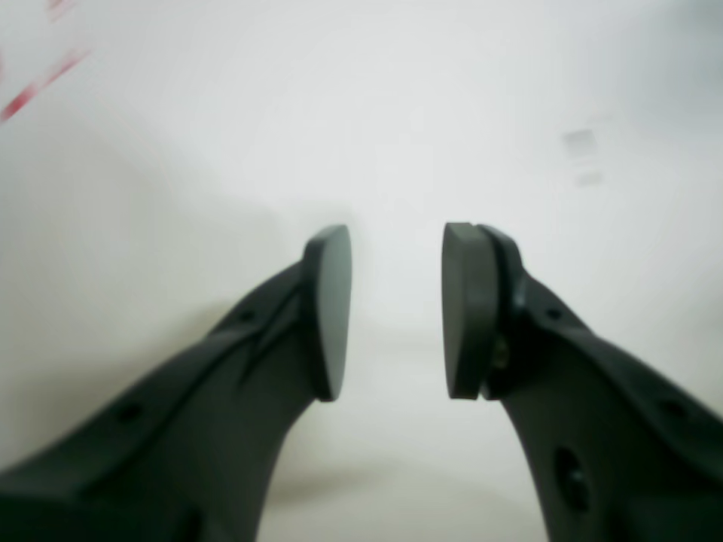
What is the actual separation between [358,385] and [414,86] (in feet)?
0.46

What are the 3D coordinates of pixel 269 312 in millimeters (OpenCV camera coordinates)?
(-19, 9, 88)

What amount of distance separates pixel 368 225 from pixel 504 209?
0.06 metres

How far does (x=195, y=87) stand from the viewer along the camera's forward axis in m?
0.22

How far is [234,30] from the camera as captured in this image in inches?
8.03

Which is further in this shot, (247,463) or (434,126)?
(434,126)

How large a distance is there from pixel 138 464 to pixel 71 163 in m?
0.26

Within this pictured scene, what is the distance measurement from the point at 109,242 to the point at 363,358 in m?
0.17

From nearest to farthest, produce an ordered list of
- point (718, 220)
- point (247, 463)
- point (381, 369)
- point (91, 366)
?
point (247, 463) → point (718, 220) → point (381, 369) → point (91, 366)

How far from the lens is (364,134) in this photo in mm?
185

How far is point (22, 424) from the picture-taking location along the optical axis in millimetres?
301

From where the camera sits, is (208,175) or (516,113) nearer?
(516,113)

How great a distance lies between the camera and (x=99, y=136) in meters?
0.25

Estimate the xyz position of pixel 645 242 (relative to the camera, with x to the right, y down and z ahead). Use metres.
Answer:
(0.114, -0.012, 0.153)

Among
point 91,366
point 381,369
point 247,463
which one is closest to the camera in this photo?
point 247,463

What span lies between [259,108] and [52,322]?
200 mm

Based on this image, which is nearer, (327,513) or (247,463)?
(247,463)

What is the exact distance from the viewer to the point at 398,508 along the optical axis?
0.20 m

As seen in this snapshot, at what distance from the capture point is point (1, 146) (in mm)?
282

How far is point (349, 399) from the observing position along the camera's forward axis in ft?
0.67

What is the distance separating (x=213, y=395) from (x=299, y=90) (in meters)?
0.16

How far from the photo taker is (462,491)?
188 millimetres

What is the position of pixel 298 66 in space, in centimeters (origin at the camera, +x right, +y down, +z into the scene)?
(-2.8, -9.4, 19.3)
